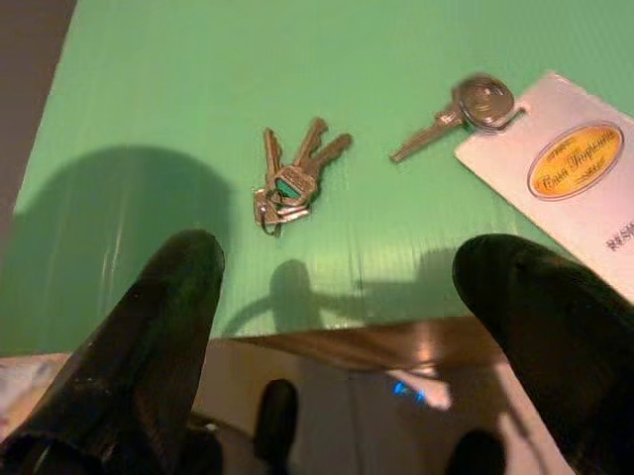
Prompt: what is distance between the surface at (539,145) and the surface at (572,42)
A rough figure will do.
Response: 0.06 metres

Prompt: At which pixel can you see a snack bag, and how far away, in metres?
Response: no snack bag visible

